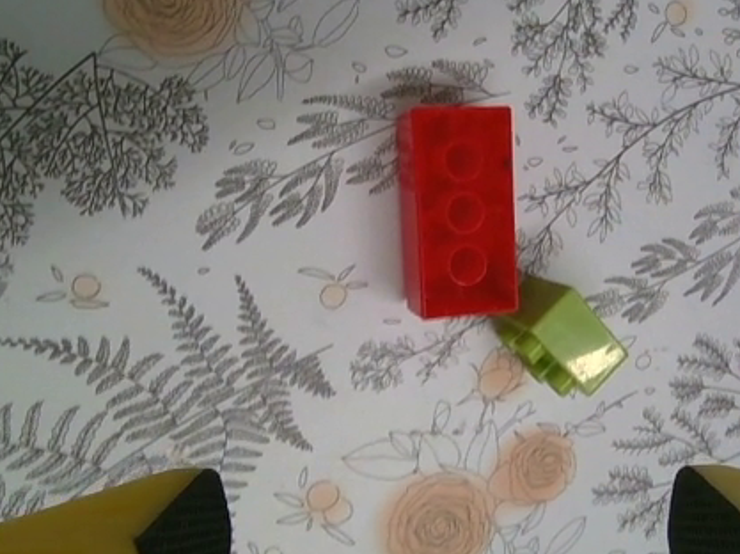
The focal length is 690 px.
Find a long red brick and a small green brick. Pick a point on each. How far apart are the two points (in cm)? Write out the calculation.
Long red brick: pixel (456, 212), depth: about 21.1 cm
Small green brick: pixel (558, 334), depth: about 21.3 cm
Difference across the image: about 4.9 cm
Depth difference = 21.3 - 21.1 = 0.2 cm
Total distance = sqrt(difference across the image^2 + depth difference^2) = sqrt(4.9^2 + 0.2^2) = 4.9 cm
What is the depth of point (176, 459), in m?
0.214
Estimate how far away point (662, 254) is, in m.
0.258
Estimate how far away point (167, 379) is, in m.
0.212
